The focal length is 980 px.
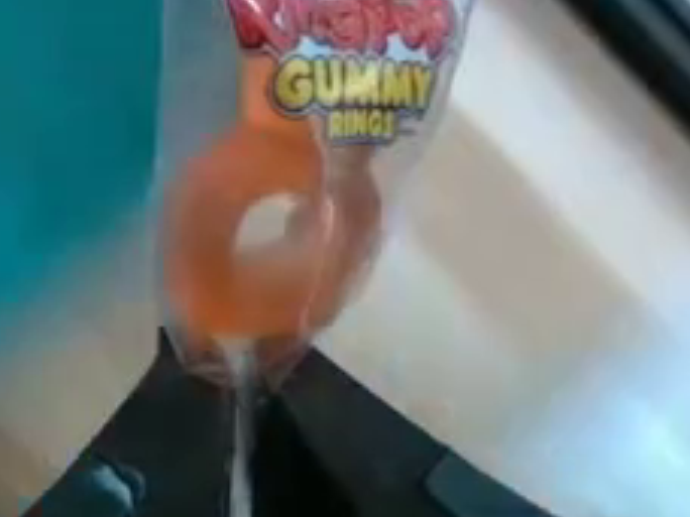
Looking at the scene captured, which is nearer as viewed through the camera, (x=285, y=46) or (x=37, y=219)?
(x=285, y=46)

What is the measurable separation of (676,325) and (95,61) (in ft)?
0.612

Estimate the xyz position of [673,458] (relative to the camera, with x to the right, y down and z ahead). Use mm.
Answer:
(89, 55, 300)

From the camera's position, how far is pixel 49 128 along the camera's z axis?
0.858ft

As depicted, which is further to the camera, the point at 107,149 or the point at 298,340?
the point at 107,149

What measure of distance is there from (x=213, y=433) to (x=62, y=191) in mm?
194

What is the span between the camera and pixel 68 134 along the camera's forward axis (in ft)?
0.862

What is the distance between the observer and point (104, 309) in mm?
260

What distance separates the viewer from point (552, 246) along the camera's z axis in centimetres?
30.8

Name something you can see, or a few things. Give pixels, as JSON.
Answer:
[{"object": "clear-wrapped orange gummy ring candy", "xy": [276, 155]}]

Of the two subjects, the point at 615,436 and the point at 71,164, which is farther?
the point at 615,436

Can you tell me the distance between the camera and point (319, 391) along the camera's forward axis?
0.294ft

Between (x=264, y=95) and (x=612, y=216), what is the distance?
24.2cm

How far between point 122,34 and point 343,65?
198mm

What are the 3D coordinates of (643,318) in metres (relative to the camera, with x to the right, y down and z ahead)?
(0.085, 0.017, 0.311)

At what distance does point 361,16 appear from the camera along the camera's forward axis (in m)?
0.092

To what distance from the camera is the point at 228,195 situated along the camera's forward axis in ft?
0.304

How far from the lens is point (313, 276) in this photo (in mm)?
96
